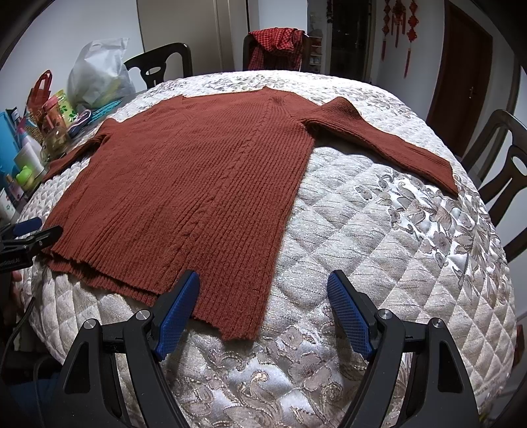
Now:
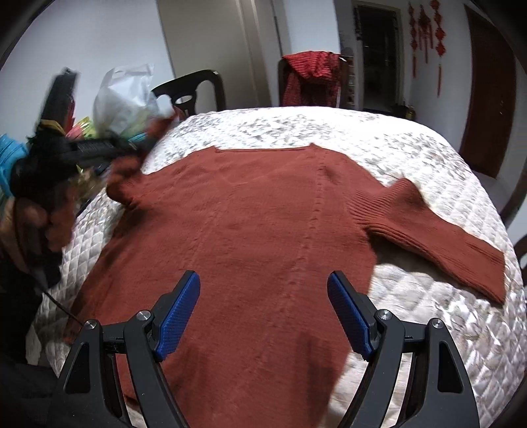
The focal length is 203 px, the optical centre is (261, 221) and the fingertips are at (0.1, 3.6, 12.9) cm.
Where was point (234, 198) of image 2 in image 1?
[197, 119]
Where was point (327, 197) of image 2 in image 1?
[273, 111]
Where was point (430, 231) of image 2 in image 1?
[367, 132]
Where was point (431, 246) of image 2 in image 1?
[368, 138]
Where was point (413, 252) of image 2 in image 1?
[351, 140]
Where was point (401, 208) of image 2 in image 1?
[336, 113]
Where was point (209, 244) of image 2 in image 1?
[176, 142]
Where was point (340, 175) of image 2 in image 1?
[286, 101]
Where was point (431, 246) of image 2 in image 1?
[367, 138]
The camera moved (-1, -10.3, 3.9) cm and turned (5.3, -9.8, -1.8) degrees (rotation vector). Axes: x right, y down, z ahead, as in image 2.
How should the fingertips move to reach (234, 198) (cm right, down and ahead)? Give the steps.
Same point in image 1: (197, 119)
Lens distortion: too large to triangulate
Depth ≈ 25.5 cm
Right of the camera = (x - centre x) * depth / focal length = (234 - 261) * 25.5 / 203 = -3.4 cm
Down from the camera = (y - centre y) * depth / focal length = (198 - 221) * 25.5 / 203 = -2.9 cm
Offset = (right, down, depth) - fingertips = (-3.4, -2.9, 25.5) - (0.1, 3.6, 12.9) = (-3.5, -6.5, 12.6) cm
If I closed now, would that point be between the fingertips? no
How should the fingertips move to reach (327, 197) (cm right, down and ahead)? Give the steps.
Same point in image 1: (273, 111)
Lens distortion: too large to triangulate
Depth ≈ 22.5 cm
Right of the camera ≈ 7.6 cm
Down from the camera ≈ -2.7 cm
Offset = (right, down, depth) - fingertips = (7.6, -2.7, 22.5) - (0.1, 3.6, 12.9) = (7.5, -6.3, 9.6) cm
If I closed now, would that point be between the fingertips? no
